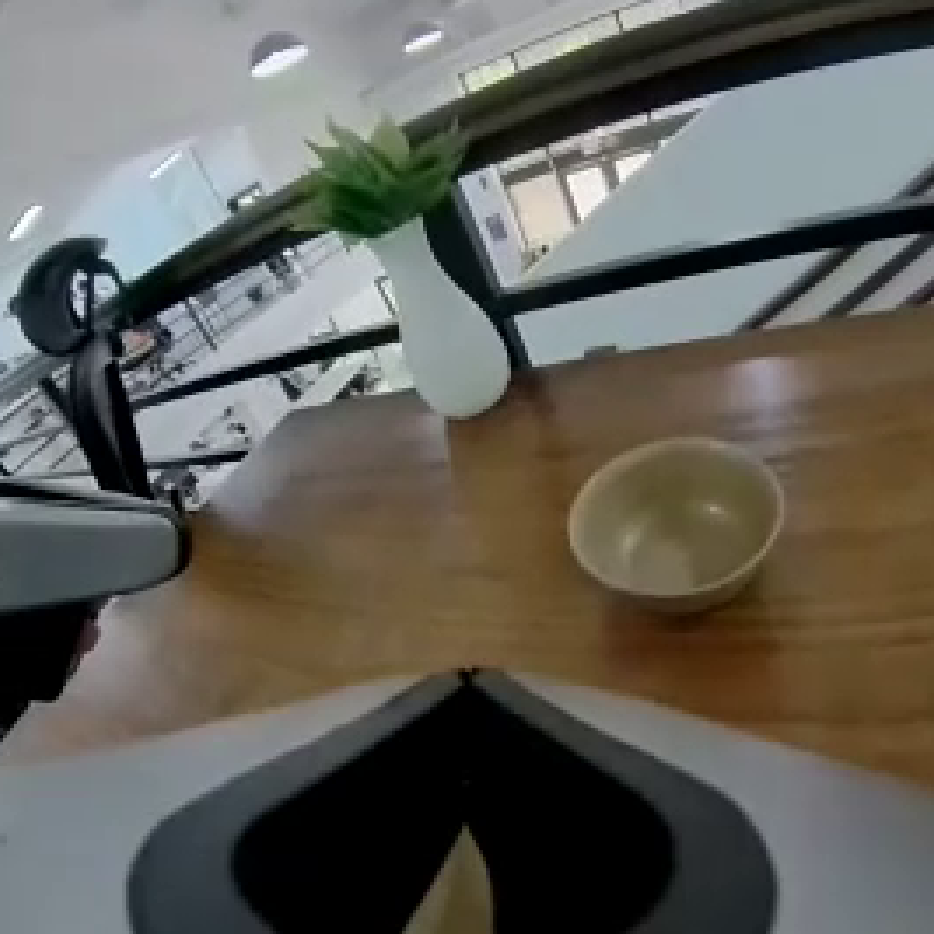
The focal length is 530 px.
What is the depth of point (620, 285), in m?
0.590
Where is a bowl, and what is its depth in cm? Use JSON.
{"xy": [676, 522], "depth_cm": 33.3}
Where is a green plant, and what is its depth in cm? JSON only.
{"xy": [372, 183], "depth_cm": 41.8}
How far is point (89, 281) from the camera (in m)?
0.742
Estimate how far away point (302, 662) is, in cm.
36.5
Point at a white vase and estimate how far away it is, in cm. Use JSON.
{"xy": [460, 362], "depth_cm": 52.8}
